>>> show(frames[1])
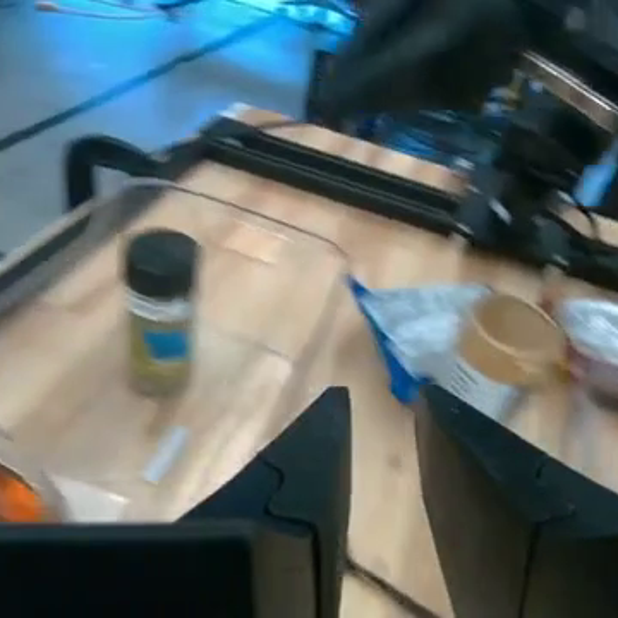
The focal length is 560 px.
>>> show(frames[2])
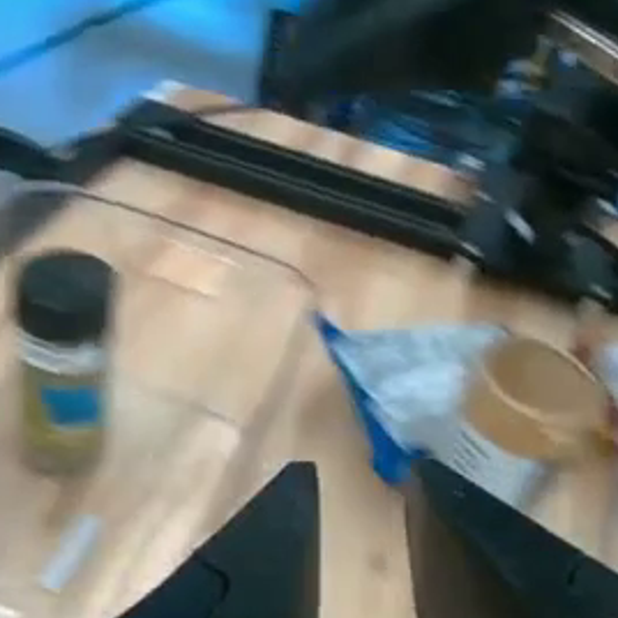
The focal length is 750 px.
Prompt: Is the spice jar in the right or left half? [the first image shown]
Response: left

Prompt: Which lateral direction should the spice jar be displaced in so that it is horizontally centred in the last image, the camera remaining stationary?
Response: right

